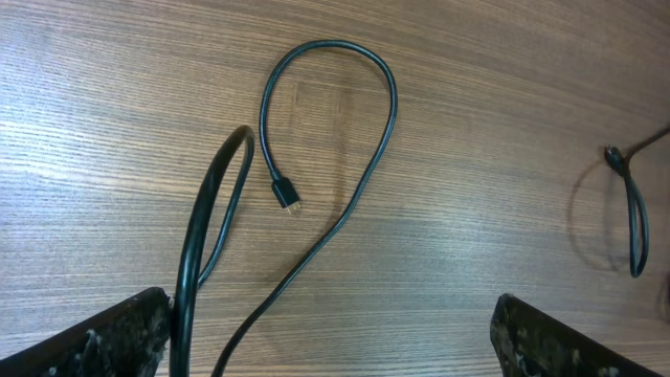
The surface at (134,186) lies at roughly 23cm from the camera.
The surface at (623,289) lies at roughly 39cm from the camera.
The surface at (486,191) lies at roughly 33cm from the camera.
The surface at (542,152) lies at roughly 35cm from the camera.
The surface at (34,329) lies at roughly 21cm from the camera.
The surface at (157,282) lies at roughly 24cm from the camera.
